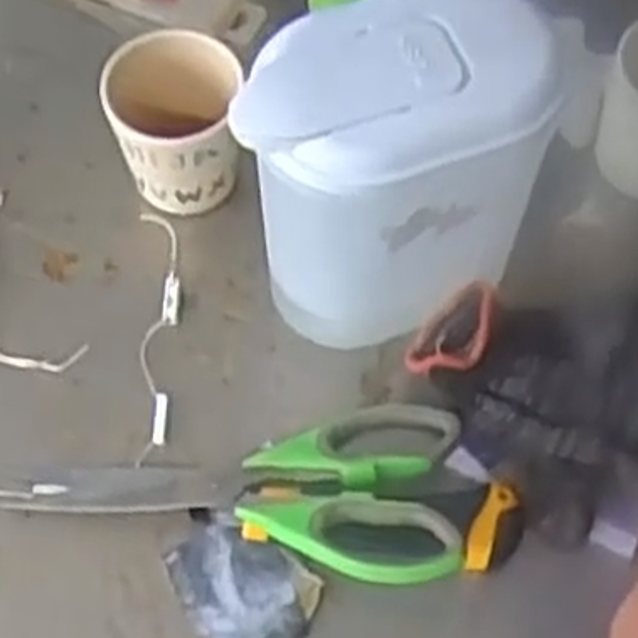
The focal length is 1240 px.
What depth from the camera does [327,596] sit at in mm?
603

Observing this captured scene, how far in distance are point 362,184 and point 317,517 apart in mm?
175

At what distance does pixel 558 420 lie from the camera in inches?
24.63

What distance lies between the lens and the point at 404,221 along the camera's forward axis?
1.775 feet

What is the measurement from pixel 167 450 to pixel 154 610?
0.083 m

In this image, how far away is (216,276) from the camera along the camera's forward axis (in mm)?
680

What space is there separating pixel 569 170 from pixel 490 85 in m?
0.187

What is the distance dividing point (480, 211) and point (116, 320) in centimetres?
21.3

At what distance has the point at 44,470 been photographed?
2.049 ft

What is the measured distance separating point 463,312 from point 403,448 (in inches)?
3.00

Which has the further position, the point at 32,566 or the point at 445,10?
the point at 32,566

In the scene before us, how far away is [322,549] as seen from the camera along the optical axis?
57.4 cm

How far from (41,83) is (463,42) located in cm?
32.3

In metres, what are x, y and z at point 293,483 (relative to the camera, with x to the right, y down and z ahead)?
(-0.012, 0.080, 0.607)

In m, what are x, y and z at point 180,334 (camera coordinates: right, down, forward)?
(-0.074, 0.008, 0.667)

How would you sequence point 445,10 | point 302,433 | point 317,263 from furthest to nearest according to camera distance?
1. point 302,433
2. point 317,263
3. point 445,10

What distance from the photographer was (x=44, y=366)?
0.651m

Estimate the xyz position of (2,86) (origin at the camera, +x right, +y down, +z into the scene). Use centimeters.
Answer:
(-18.6, -13.7, 73.3)

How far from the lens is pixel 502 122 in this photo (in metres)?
0.500

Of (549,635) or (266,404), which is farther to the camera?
(266,404)

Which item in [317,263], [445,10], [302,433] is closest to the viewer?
[445,10]

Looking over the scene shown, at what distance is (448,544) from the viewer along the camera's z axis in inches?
22.69

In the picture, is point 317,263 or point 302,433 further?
point 302,433
